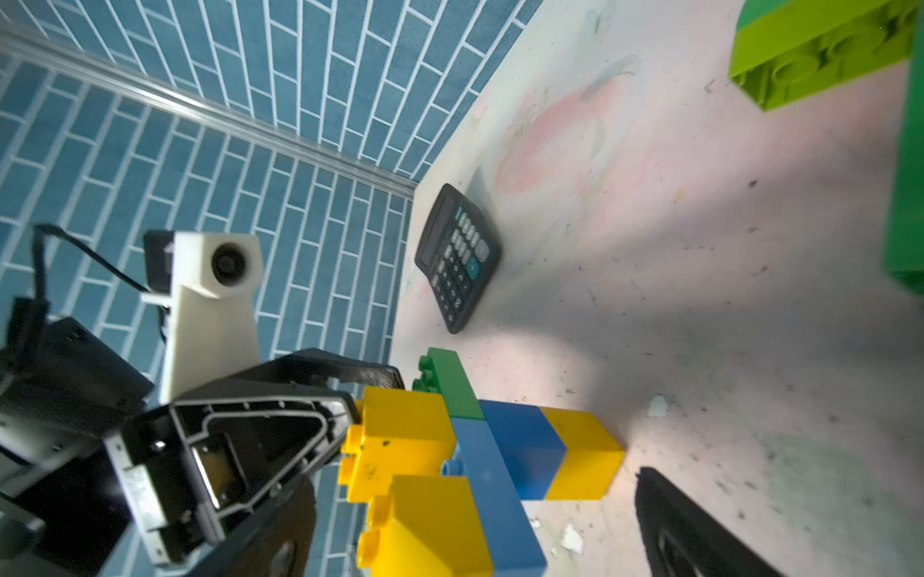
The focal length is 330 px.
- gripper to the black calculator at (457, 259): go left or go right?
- left
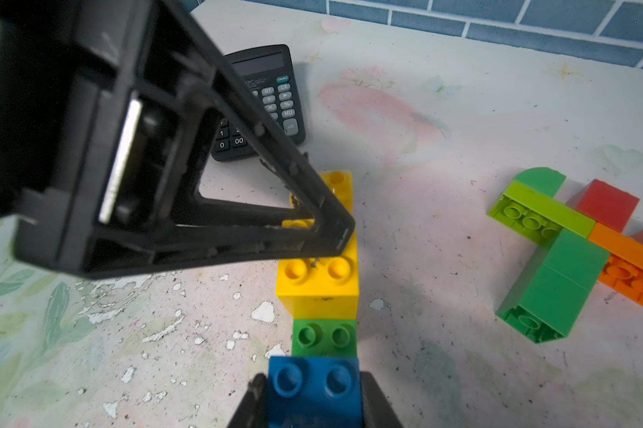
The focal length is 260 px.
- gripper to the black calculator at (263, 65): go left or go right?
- left
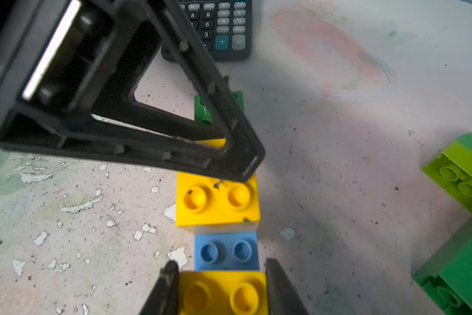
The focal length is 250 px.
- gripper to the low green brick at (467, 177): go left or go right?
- right
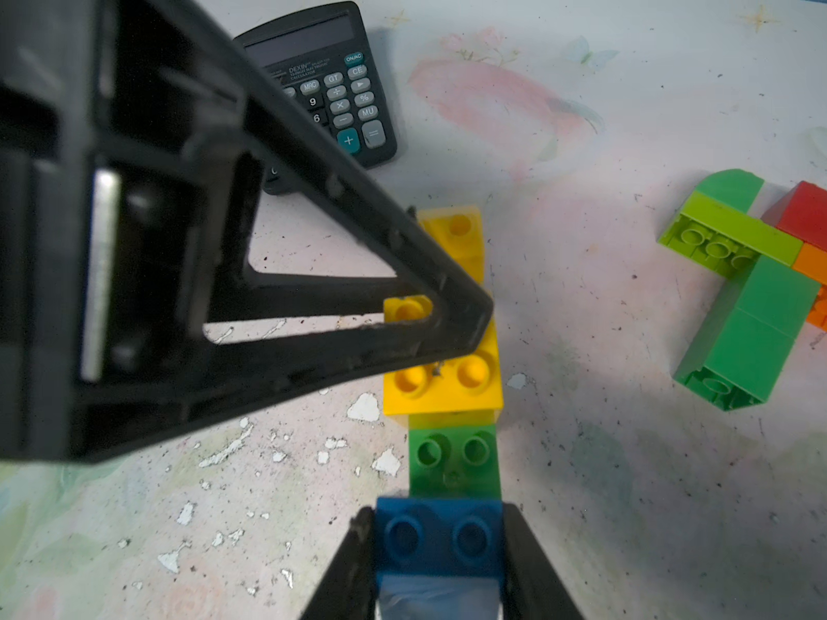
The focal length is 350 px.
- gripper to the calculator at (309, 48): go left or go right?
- left
